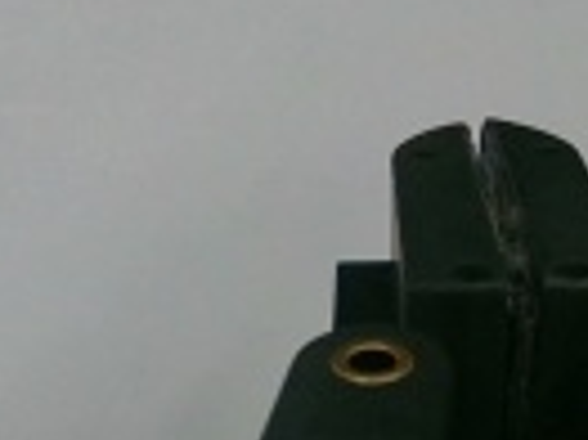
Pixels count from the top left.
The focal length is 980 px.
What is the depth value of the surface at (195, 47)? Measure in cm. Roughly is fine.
roughly 31 centimetres
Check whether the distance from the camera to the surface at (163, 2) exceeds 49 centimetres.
no
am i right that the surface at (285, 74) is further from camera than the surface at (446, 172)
yes
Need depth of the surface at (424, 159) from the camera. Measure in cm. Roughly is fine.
roughly 11 centimetres
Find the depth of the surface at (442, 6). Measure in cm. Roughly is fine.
roughly 34 centimetres
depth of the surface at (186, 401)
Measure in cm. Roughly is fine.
roughly 22 centimetres
